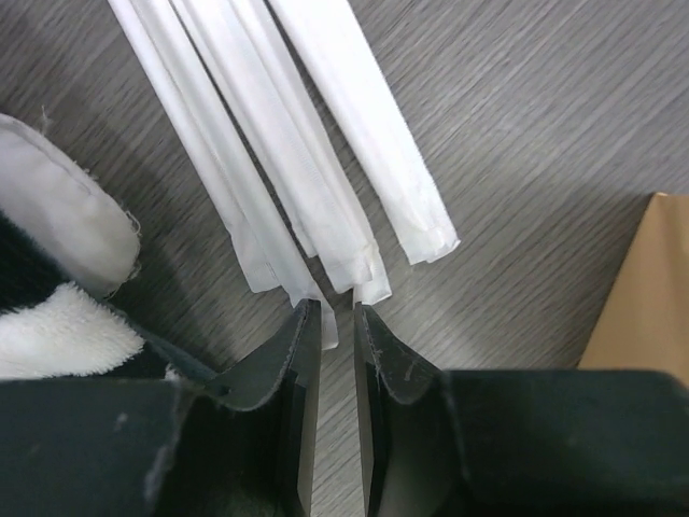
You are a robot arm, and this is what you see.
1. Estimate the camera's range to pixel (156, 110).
5.5 inches
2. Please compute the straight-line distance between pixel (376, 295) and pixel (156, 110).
3.8 inches
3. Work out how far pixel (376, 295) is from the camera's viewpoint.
6.0 inches
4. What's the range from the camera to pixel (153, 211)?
5.8 inches
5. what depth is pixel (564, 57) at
5.5 inches
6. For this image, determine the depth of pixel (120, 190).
5.7 inches
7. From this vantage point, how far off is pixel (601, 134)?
5.7 inches
